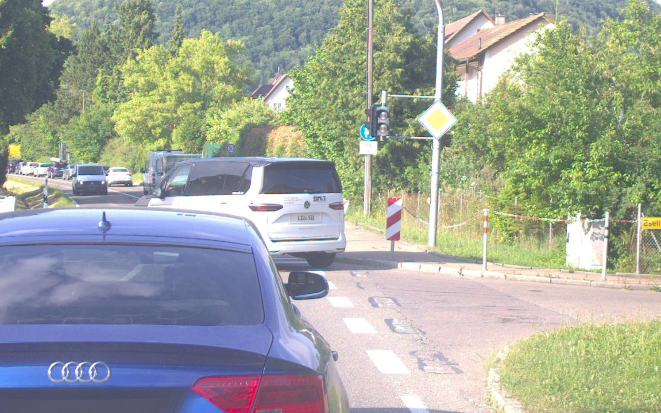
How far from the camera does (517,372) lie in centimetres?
1131

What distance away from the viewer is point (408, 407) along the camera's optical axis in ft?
33.7

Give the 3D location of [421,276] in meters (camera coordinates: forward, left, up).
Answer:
(24.76, -1.48, -1.13)

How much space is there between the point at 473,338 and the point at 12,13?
5777 centimetres

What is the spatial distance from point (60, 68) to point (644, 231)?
1971 inches

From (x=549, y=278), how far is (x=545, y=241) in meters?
8.64

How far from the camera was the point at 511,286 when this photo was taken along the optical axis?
2333 centimetres

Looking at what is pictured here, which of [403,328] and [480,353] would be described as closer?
[480,353]

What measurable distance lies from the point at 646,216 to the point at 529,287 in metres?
5.37

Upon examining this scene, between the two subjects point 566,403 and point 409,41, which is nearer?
point 566,403

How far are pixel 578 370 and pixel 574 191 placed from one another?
52.7ft

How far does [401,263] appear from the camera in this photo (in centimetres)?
2643

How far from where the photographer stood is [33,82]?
74.7 metres

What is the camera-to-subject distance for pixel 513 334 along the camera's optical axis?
15.6 meters

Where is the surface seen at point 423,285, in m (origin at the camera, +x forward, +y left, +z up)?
(22.19, -1.36, -1.15)

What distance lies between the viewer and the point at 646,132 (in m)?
28.2

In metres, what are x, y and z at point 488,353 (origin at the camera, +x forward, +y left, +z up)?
(13.66, -1.42, -1.31)

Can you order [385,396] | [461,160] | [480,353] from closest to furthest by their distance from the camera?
[385,396], [480,353], [461,160]

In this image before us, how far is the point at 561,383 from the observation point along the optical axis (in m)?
10.7

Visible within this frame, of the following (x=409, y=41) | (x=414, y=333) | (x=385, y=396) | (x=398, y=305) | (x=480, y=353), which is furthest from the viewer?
(x=409, y=41)

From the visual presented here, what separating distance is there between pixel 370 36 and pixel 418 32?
5.75ft

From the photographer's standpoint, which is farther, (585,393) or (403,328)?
(403,328)

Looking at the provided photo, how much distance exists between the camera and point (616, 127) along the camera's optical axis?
28278 mm
